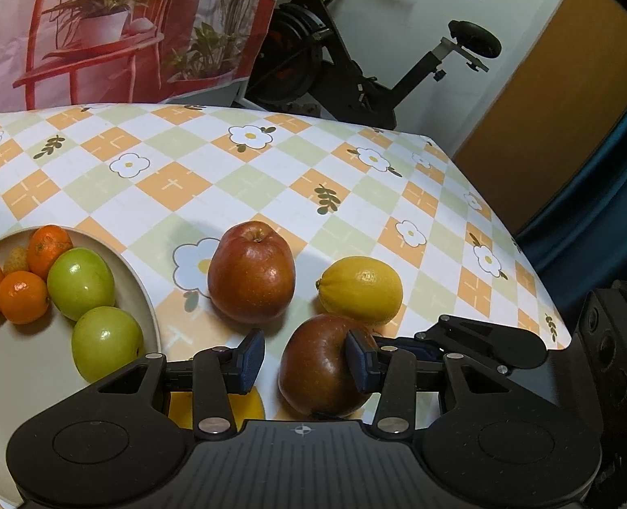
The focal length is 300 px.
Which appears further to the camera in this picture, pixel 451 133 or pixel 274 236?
pixel 451 133

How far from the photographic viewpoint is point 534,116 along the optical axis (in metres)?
0.598

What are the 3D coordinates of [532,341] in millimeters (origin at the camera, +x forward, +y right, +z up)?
(163, 152, -58)

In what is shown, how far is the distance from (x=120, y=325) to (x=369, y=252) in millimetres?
233

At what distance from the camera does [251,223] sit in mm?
200

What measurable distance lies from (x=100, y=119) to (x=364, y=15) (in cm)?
133.9

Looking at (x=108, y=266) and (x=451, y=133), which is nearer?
(x=108, y=266)

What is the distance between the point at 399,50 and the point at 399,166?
1.075m

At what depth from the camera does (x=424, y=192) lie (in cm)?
42.3

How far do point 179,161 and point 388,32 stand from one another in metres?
1.316

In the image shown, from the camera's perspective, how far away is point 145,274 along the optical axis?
0.203m

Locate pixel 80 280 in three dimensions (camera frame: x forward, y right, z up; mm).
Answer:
(137, -134, -14)

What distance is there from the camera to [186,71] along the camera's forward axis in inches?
32.42

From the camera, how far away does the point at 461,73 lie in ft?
3.486

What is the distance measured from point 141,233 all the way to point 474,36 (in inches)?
42.19

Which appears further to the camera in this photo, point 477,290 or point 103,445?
point 477,290

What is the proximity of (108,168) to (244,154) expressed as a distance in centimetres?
15.3

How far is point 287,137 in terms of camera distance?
38.3cm

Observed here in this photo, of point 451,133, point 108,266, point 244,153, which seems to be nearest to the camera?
point 108,266

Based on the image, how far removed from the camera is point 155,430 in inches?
2.08

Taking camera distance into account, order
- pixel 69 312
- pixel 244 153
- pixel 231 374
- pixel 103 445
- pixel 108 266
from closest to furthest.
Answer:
pixel 103 445, pixel 231 374, pixel 69 312, pixel 108 266, pixel 244 153

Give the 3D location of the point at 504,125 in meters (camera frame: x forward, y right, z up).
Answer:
(0.669, 0.533, 0.363)

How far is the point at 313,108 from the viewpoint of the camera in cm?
133.5
